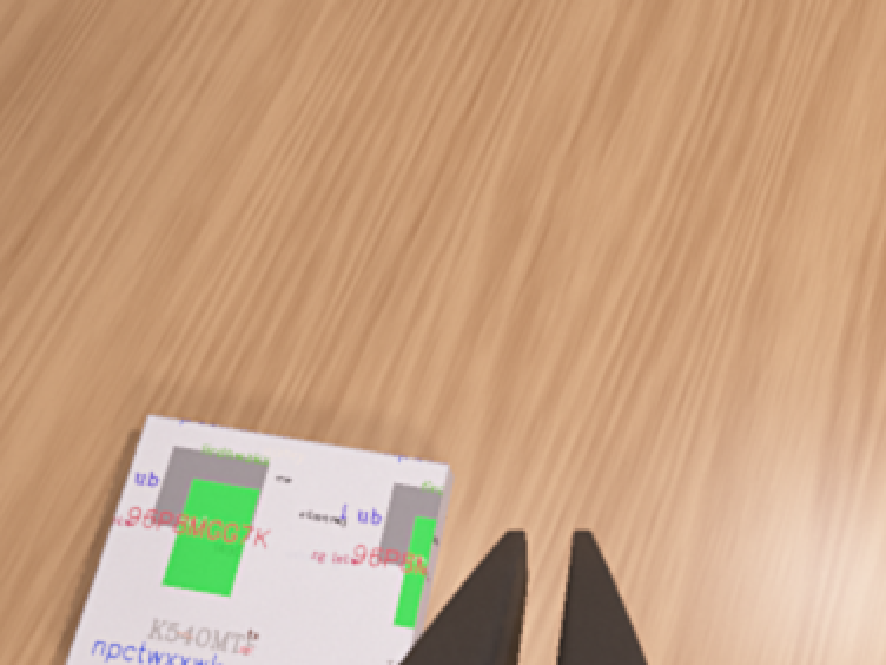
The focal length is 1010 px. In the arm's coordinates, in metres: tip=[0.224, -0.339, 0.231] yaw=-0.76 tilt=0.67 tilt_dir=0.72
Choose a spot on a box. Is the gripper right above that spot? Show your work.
Box: pixel (258, 578)
Spot straight below the gripper: (548, 628)
Gap right in the picture: about -0.087 m
Gap up in the picture: about 0.011 m
Picture right, in the arm's axes = (cos(yaw), sin(yaw)) = (cos(-0.76), sin(-0.76)) = (0.725, -0.689)
Picture up, in the arm's axes = (-sin(yaw), cos(yaw)) = (0.689, 0.725)
Move = gap right * picture right + gap up * picture up = -0.087 * (0.725, -0.689) + 0.011 * (0.689, 0.725) = (-0.055, 0.068) m
New position = tip + move = (0.224, -0.339) + (-0.055, 0.068) = (0.169, -0.271) m
Length of the move = sqrt((-0.055)^2 + 0.068^2) = 0.087 m
Lined up (within 0.02 m)? 0.087 >= 0.02, so no
